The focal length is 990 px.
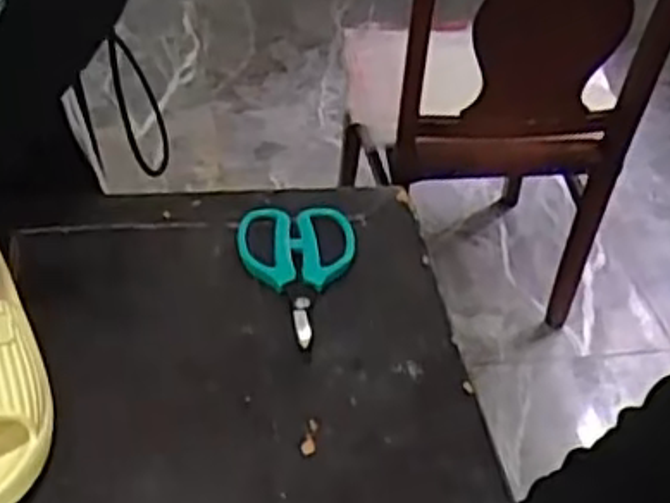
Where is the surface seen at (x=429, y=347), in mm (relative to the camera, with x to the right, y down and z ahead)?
(62, 63, 653)

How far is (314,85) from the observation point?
2.727 meters

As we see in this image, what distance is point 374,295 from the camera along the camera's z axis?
0.687m

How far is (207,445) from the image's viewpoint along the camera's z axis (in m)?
0.573

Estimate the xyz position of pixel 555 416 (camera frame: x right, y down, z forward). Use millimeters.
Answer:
(413, 310, 1881)

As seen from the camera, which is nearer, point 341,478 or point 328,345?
point 341,478

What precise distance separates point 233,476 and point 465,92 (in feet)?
3.950

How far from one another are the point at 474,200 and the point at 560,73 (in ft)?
2.585

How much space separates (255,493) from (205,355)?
10.8cm

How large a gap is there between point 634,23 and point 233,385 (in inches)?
47.12

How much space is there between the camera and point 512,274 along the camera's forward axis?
2208 millimetres

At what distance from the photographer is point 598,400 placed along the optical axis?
1.909 meters

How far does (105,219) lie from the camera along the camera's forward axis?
0.728m

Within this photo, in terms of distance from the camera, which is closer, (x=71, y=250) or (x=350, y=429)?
(x=350, y=429)

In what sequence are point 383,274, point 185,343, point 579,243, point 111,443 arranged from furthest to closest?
point 579,243 > point 383,274 > point 185,343 > point 111,443

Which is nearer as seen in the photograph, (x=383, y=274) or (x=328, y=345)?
(x=328, y=345)

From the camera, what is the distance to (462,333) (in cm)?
205.1

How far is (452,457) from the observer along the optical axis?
1.920 feet

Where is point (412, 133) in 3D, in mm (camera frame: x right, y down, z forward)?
(127, -193, 1641)

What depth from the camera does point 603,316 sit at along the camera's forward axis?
6.808 feet

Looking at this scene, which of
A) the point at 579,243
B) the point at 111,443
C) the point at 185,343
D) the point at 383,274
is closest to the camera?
the point at 111,443

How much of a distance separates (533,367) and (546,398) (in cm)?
7.2

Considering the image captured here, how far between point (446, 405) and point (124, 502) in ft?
0.667
